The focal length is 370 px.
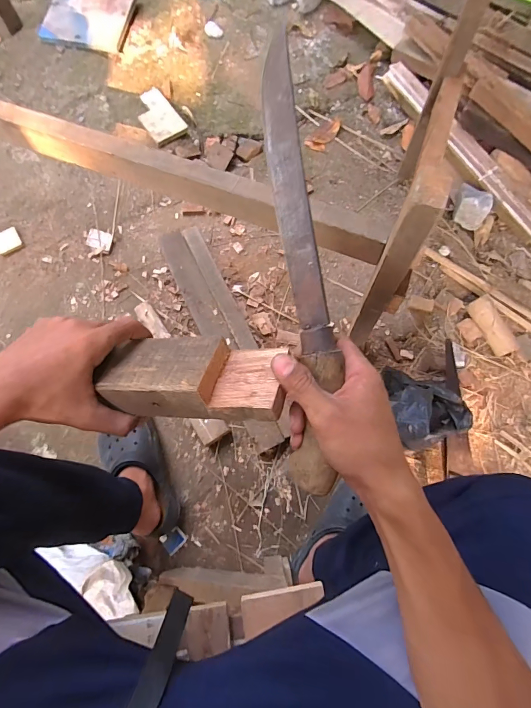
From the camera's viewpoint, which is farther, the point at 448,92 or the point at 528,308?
the point at 528,308

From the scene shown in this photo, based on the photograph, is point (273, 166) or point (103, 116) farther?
point (103, 116)

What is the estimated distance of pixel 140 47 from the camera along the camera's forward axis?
1132 millimetres

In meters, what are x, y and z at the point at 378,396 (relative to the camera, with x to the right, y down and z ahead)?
(0.083, 0.031, 0.272)

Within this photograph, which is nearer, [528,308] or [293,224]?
[293,224]

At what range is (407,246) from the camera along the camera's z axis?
46.8 centimetres

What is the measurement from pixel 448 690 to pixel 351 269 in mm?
786

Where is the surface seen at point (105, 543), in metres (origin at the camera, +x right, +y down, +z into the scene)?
(-0.313, 0.370, 0.723)

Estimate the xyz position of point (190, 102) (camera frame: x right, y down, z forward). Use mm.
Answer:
(-215, -723, 1064)

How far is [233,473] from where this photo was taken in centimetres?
77.8

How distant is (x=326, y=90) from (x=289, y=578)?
1.250 metres

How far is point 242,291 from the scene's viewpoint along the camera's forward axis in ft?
2.876

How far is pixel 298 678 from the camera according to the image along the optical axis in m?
0.366

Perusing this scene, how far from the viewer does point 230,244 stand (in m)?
0.927

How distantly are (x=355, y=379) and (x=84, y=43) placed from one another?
142.0 cm

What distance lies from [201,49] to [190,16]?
5.41 inches

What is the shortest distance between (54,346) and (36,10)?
149.8 centimetres

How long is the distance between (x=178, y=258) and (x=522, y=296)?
0.818 metres

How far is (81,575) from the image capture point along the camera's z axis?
628 millimetres

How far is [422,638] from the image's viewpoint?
271 millimetres

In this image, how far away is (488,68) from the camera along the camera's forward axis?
0.931 meters

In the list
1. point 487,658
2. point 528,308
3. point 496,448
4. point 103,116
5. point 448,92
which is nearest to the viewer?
point 487,658

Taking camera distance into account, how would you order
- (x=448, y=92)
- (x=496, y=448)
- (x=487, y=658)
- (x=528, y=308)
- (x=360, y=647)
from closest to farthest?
1. (x=487, y=658)
2. (x=360, y=647)
3. (x=448, y=92)
4. (x=496, y=448)
5. (x=528, y=308)
